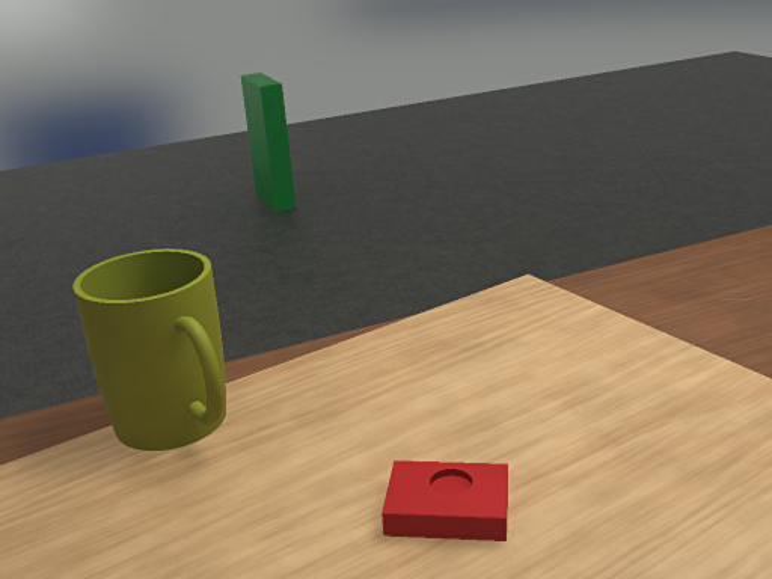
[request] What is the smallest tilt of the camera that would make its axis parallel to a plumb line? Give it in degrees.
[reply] 66°
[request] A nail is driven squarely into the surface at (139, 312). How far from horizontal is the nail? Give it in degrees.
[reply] 0°
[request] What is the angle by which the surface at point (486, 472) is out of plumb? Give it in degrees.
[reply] 90°
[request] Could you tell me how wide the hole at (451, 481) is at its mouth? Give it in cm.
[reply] 2.4 cm
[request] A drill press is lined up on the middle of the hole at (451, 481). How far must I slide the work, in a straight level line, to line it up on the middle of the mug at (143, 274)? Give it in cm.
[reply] 21.5 cm
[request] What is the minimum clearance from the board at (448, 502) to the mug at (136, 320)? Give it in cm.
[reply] 11.0 cm
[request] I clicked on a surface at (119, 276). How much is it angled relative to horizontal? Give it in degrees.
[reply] 90°
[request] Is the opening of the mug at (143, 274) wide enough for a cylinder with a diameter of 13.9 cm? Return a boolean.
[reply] false
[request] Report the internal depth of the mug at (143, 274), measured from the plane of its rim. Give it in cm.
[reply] 10.1 cm
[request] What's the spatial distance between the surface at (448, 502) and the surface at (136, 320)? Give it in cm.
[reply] 21.4 cm
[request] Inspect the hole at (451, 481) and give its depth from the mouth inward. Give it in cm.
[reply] 0.5 cm
